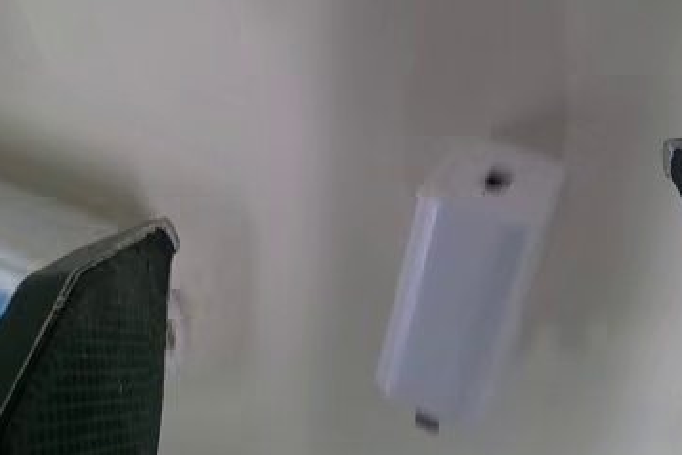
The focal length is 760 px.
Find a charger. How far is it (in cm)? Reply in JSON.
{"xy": [468, 283], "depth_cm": 13.5}
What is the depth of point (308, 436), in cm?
20.6
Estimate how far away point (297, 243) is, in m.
0.189
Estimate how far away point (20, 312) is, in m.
0.074
